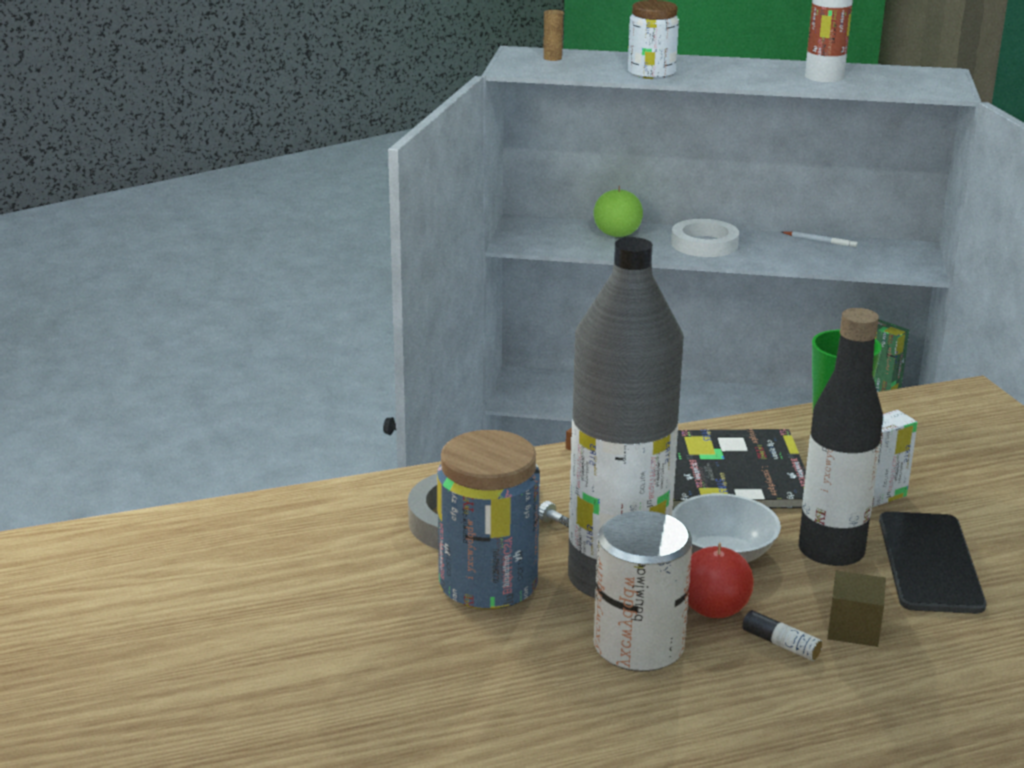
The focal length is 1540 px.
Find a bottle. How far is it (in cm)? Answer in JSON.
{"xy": [622, 406], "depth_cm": 123.2}
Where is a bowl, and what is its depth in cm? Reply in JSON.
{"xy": [729, 523], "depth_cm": 141.3}
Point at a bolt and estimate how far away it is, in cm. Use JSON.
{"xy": [551, 514], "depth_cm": 142.0}
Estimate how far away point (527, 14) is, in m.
5.126
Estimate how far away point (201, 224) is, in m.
4.250
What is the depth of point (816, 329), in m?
2.691
